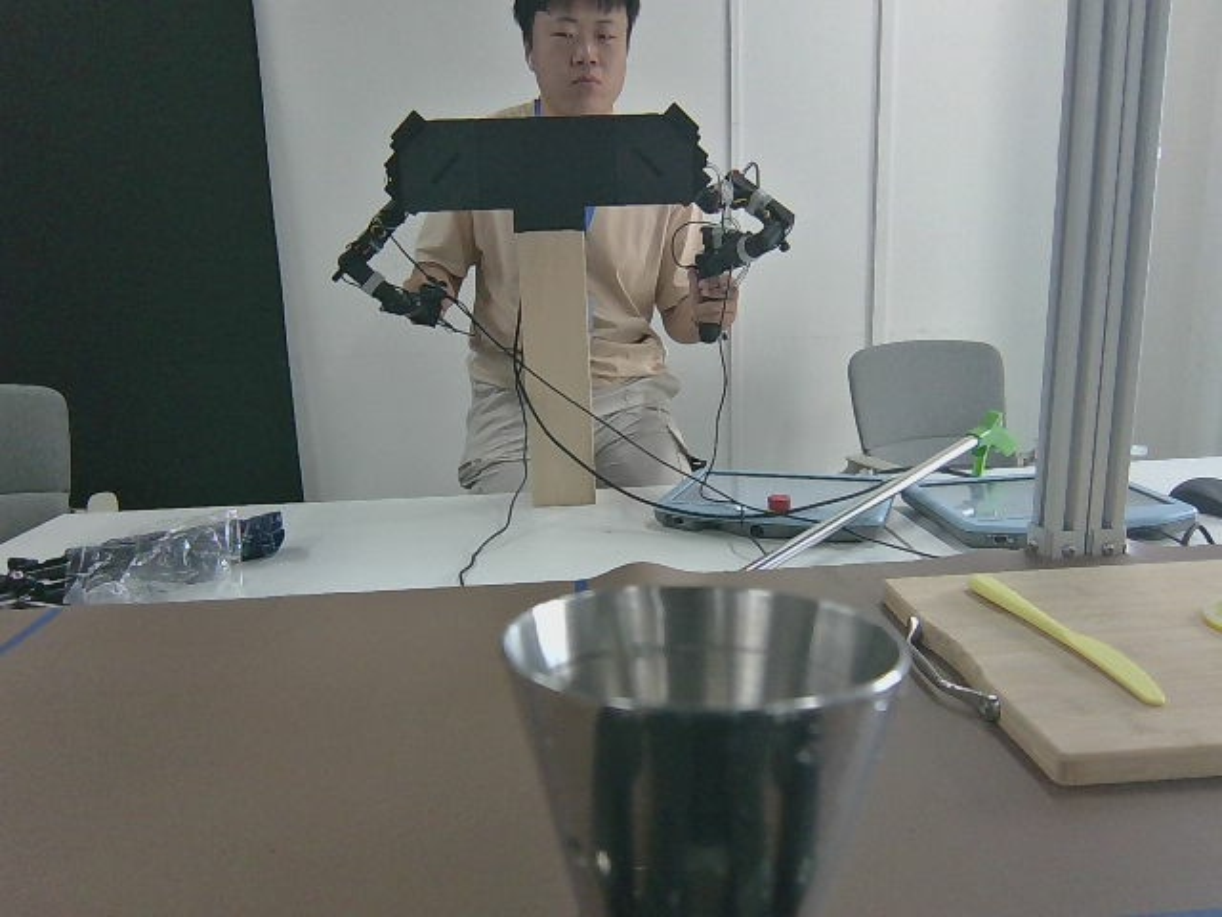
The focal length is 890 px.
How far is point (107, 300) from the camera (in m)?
2.326
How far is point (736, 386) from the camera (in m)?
2.665
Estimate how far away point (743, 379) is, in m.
2.663
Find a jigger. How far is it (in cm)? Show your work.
Position in the image: (659, 784)
Endpoints: (535, 751), (875, 751)
Span in the image = 875 - 535 = 340 px
Actual span ~ 8.6 cm
Distance = focal length * actual span / span in the image = 890 * 8.6 / 340 = 22.5 cm
